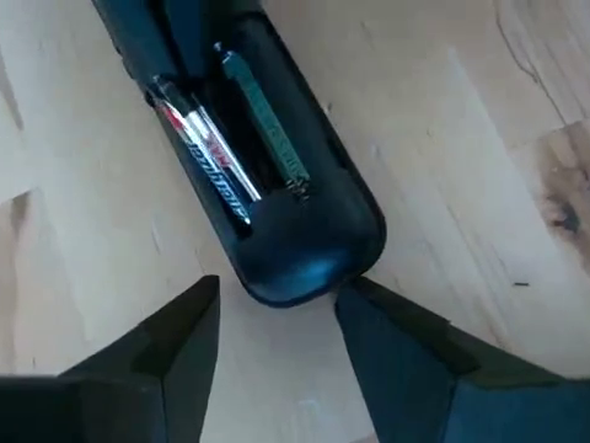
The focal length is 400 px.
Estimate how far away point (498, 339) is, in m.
0.10
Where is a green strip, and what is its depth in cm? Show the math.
Location: (268, 123)
Endpoints: (227, 51), (303, 188)
Span in pixels = sqrt((303 - 227)**2 + (188 - 51)**2) = 157 px
True span ~ 3.8 cm
Depth = focal length * true span / span in pixels = 400 * 3.8 / 157 = 9.7 cm
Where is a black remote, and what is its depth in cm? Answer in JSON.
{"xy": [262, 147], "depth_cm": 9.4}
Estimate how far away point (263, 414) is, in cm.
10.5
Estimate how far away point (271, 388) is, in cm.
10.5
